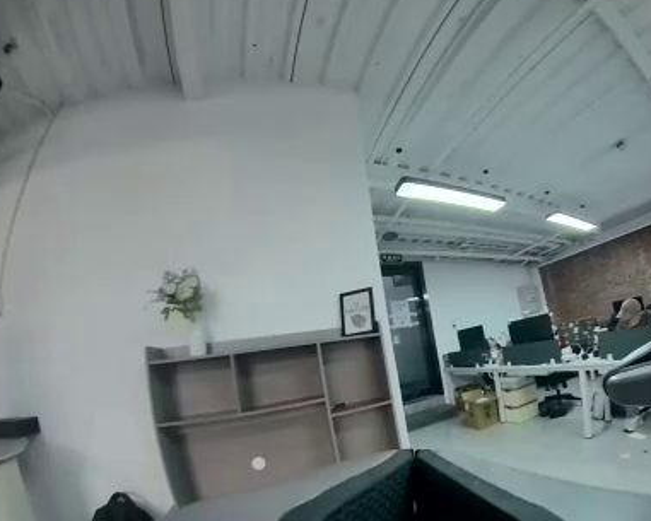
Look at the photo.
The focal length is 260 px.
So how far away from us is the surface at (187, 216) in this picture? ~1.23 m
What's the camera-distance offset of the surface at (511, 123) beyond the surface at (327, 354)? ~0.88 m
Can you estimate how far the surface at (397, 441) is from the surface at (327, 354)? ~0.48 m
Distance of the surface at (598, 456) relative to the surface at (472, 419)? ~1.74 m
